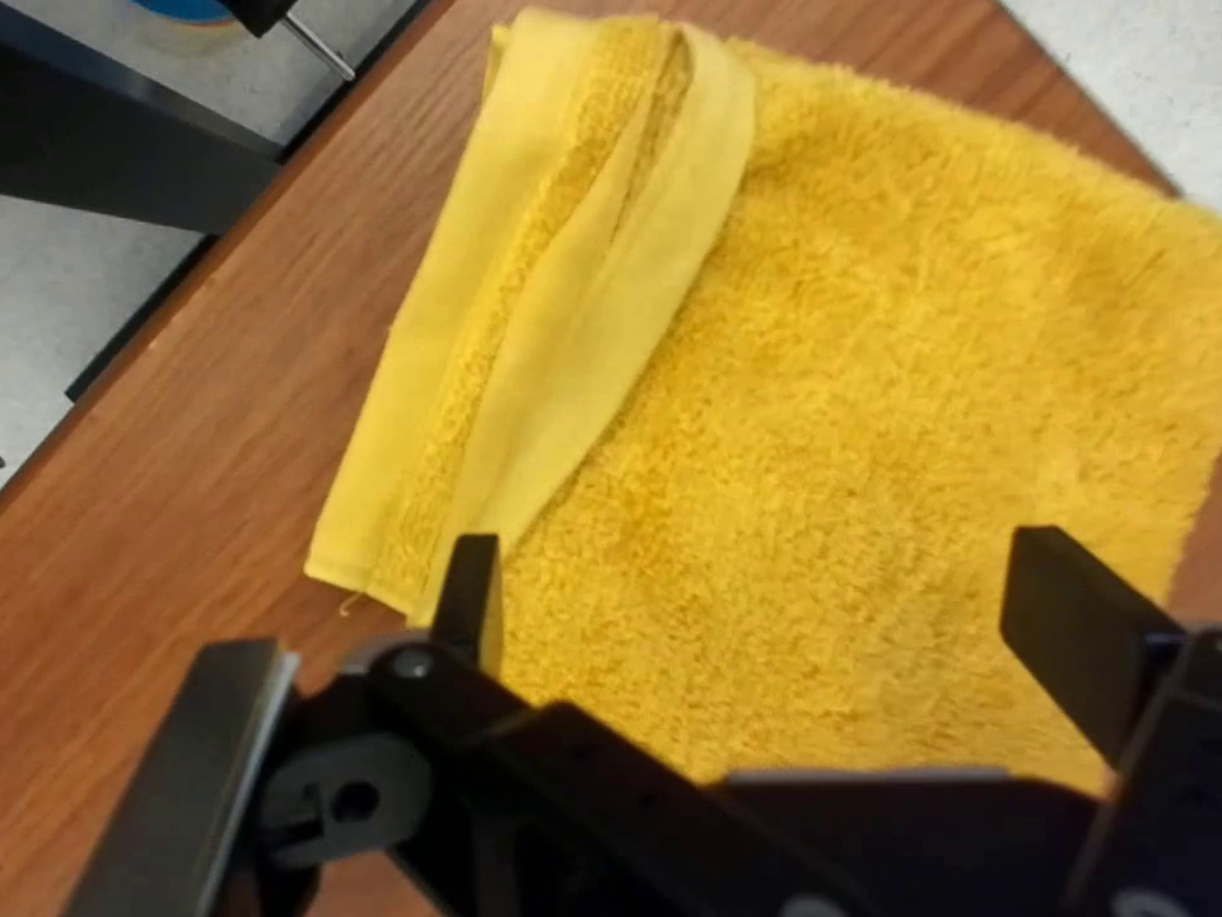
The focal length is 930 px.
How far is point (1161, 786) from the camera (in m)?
0.081
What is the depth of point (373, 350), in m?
0.211
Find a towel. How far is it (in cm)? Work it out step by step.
Position in the image: (815, 335)
Opposite edges: (410, 290), (1174, 566)
Size in pixels = sqrt((1174 - 410)**2 + (566 - 290)**2) = 812 px
Real size ~ 17.9 cm
Depth = focal length * real size / size in pixels = 930 * 17.9 / 812 = 20.5 cm
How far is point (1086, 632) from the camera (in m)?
0.134
